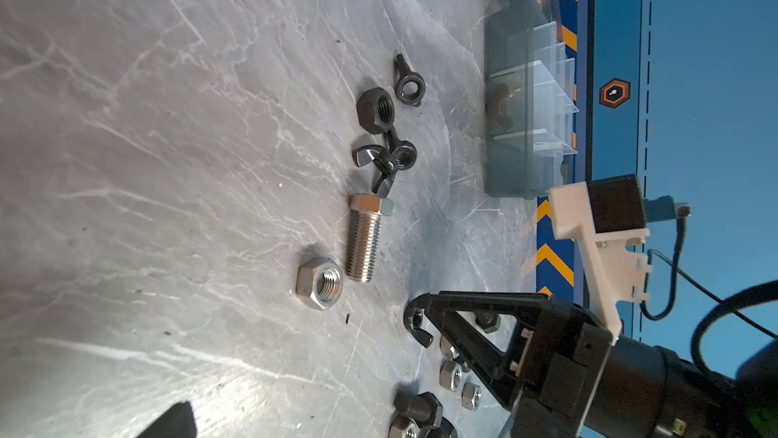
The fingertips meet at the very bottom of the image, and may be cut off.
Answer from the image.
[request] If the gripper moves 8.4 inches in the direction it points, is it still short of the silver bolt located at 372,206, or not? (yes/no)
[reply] no
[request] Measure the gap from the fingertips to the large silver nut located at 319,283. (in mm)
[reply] The distance separating the large silver nut located at 319,283 from the fingertips is 91 millimetres.
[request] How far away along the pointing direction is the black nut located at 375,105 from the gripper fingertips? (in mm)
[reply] The approach depth from the fingertips to the black nut located at 375,105 is about 155 millimetres.
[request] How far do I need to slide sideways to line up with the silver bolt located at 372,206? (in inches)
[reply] Compared with the fingertips, the silver bolt located at 372,206 sits off to the side by 0.5 inches right.
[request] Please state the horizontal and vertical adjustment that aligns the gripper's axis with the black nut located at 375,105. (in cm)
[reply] Aligning the claw with the black nut located at 375,105 in the gripper's own frame takes 1.5 centimetres right and 6.0 centimetres up.
